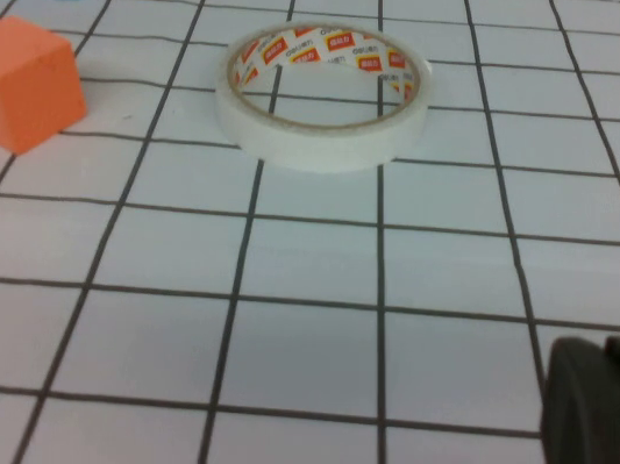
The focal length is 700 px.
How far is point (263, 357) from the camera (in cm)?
22.1
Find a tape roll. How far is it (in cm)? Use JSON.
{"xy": [322, 149], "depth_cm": 27.9}
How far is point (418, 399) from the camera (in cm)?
21.3
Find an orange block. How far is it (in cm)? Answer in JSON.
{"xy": [14, 83], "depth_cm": 26.9}
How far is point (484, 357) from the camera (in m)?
0.225
